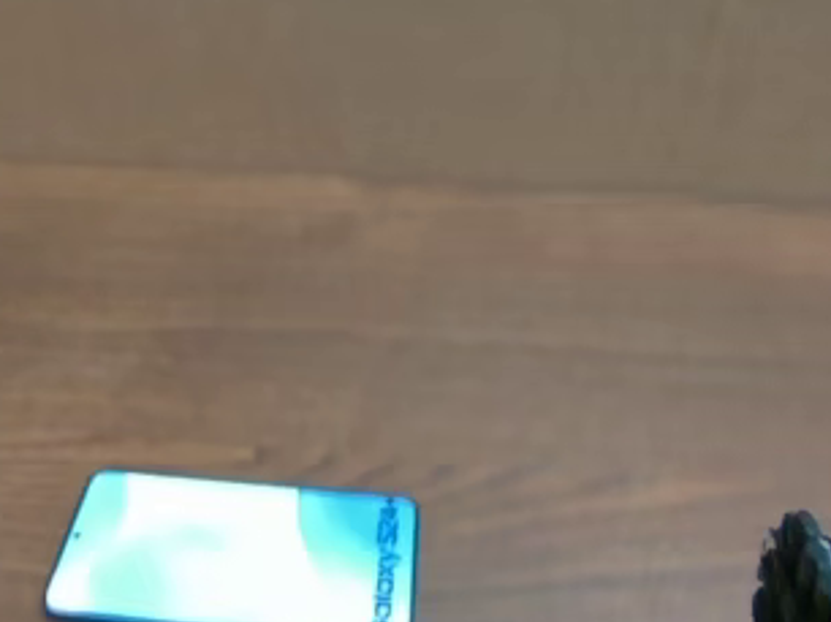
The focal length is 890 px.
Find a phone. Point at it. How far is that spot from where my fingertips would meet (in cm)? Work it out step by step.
Where the fingertips would meet: pixel (344, 571), depth ≈ 9.5 cm
Phone: pixel (196, 555), depth ≈ 39.4 cm
Ahead = object depth - fingertip depth = 39.4 - 9.5 = 29.9 cm
Right of the fingertips ≈ -6.9 cm
Down from the fingertips ≈ 9.9 cm
Straight-line distance = √(ahead² + right² + down²) = √(29.9² + (-6.9)² + 9.9²) = 32.2 cm
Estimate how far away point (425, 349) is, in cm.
50.7
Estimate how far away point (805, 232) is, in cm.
59.2
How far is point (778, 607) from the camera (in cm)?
9.6
